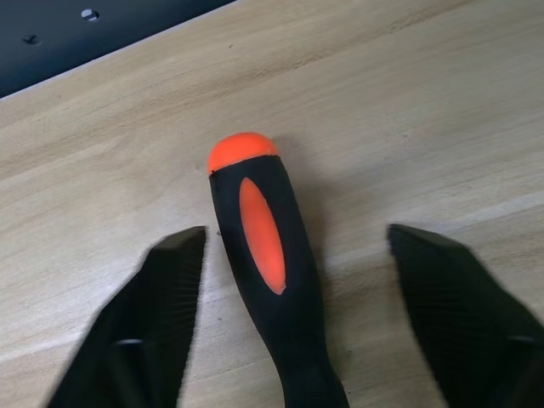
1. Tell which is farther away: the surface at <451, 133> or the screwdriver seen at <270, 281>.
the surface at <451, 133>
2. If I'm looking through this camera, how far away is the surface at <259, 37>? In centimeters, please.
roughly 14 cm
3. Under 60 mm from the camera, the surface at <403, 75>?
no
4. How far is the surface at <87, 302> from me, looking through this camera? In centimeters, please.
roughly 13 cm
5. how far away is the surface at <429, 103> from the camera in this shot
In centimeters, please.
roughly 12 cm
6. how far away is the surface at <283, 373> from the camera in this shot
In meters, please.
roughly 0.09 m
